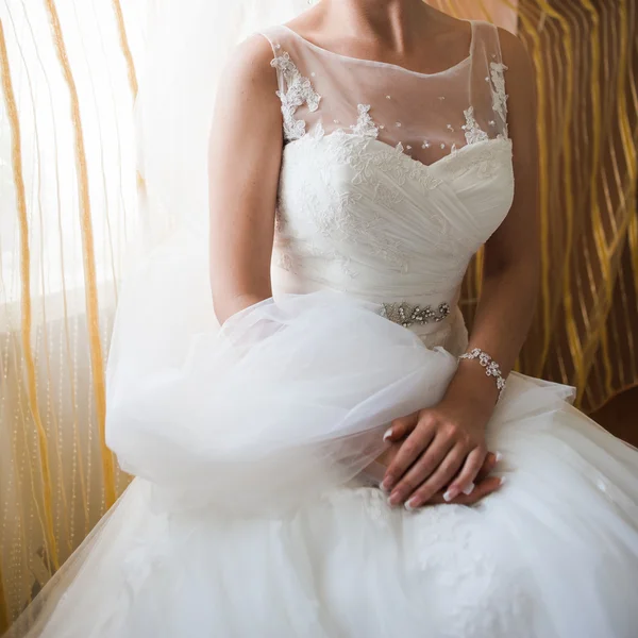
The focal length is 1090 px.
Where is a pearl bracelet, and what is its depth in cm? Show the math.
Location: (487, 366)
Opposite edges: (471, 350), (504, 388)
Size in the image = sqrt((504 - 471)^2 + (388 - 350)^2) = 50 px
Physical size: about 6.0 cm
Distance = focal length * physical size / size in the image = 1090 * 6.0 / 50 = 130.8 cm
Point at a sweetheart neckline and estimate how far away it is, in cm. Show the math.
Location: (401, 150)
Opposite edges: (290, 141), (509, 148)
Size in the image = sqrt((509 - 290)^2 + (148 - 141)^2) = 219 px
Physical size: about 25.2 cm
Distance = focal length * physical size / size in the image = 1090 * 25.2 / 219 = 125.4 cm
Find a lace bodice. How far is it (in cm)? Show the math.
Location: (390, 174)
Opposite edges: (384, 302), (393, 66)
Size in the image = sqrt((393 - 384)^2 + (302 - 66)^2) = 236 px
Physical size: about 27.7 cm
Distance = focal length * physical size / size in the image = 1090 * 27.7 / 236 = 127.9 cm
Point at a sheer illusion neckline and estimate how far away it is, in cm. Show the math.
Location: (388, 63)
Opposite edges: (282, 27), (469, 61)
Size in the image = sqrt((469 - 282)^2 + (61 - 27)^2) = 190 px
Physical size: about 23.3 cm
Distance = focal length * physical size / size in the image = 1090 * 23.3 / 190 = 133.7 cm
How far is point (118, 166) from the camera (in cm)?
137.7
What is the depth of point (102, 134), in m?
1.36
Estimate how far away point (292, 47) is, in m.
1.28
